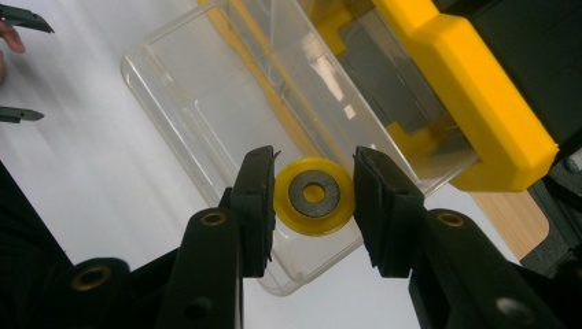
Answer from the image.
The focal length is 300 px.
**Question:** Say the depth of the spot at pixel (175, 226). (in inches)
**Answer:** 15.4 inches

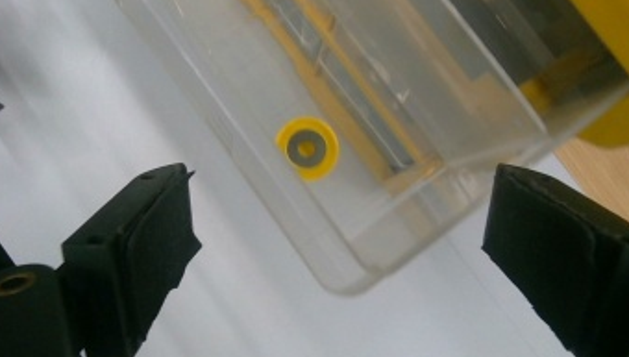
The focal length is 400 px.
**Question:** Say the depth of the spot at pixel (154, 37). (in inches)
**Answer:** 4.5 inches

